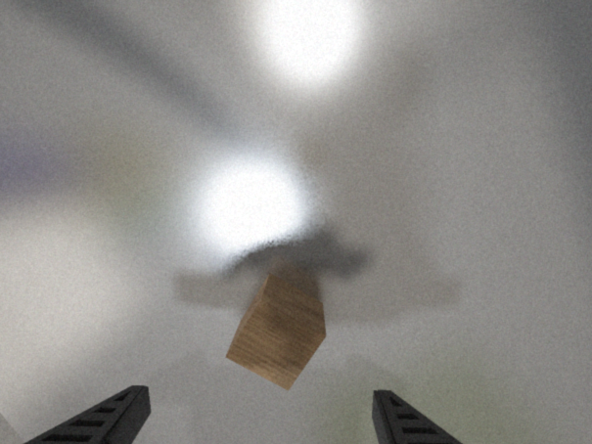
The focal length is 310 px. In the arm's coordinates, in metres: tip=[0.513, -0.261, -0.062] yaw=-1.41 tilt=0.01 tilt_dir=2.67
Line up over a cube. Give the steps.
Cube: at (279, 333)
Where the gripper would land: (270, 349)
Error right in the image ≈ 0.006 m
Error up in the image ≈ 0.009 m
Image right, in the arm's axes = (cos(yaw), sin(yaw)) = (cos(-1.41), sin(-1.41)) = (0.160, -0.987)
Image up, in the arm's axes = (-sin(yaw), cos(yaw)) = (0.987, 0.160)
Move = error right × image right + error up × image up = 0.006 × (0.160, -0.987) + 0.009 × (0.987, 0.160) = (0.010, -0.004) m
New position = tip + move = (0.513, -0.261) + (0.010, -0.004) = (0.523, -0.265) m
Distance to move = √(0.010² + (-0.004)²) = 0.011 m
Lined up already (within 0.02 m)? 0.011 < 0.02, so yes
